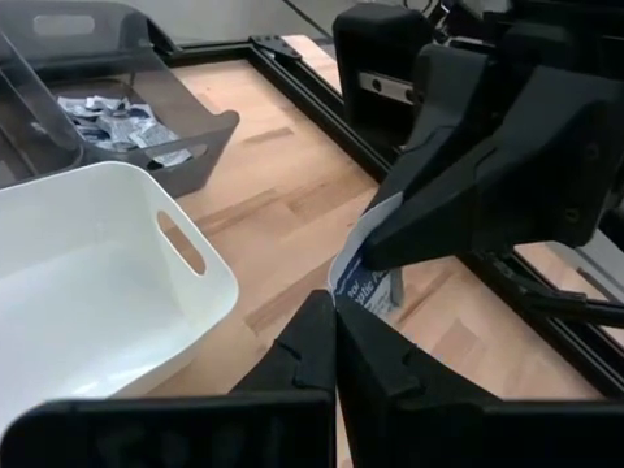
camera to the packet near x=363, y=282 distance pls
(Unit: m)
0.128 m
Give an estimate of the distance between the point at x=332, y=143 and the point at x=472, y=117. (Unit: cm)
42.8 cm
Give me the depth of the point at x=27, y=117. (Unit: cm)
36.7 cm
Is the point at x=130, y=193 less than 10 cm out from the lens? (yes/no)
no
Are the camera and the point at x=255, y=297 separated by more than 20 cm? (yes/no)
yes
